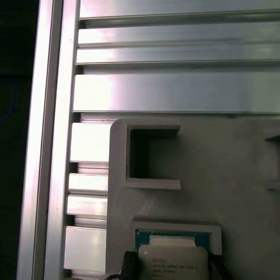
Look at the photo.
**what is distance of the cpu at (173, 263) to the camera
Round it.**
about 12 cm

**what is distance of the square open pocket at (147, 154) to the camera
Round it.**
about 17 cm

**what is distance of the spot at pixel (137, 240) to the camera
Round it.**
about 15 cm

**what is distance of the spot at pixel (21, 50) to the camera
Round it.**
about 102 cm

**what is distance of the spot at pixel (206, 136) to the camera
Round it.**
about 17 cm

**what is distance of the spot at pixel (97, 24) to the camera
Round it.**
about 18 cm

